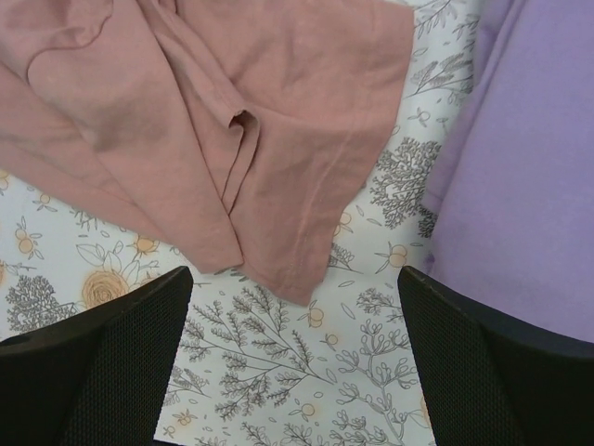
true distance pixel x=235, y=30 to pixel x=69, y=104 ... 10.8 cm
straight-line distance pixel x=132, y=263 to pixel x=448, y=216 ... 21.9 cm
lens-to-pixel x=317, y=94 distance ... 22.0 cm
